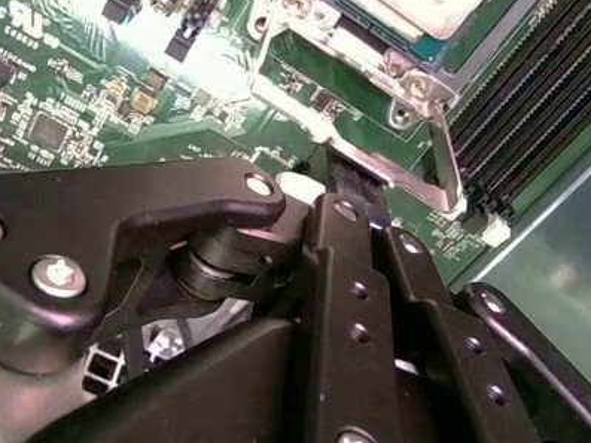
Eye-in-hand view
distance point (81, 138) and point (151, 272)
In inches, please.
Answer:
5 inches.
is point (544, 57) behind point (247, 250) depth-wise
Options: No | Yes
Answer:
Yes
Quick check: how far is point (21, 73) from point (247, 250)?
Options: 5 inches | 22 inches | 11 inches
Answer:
5 inches
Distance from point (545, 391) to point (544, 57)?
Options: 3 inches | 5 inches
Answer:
5 inches
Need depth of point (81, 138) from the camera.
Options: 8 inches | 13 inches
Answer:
8 inches
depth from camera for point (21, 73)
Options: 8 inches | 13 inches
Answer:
8 inches
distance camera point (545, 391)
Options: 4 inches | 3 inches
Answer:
4 inches
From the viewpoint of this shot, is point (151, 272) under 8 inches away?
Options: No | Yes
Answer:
Yes
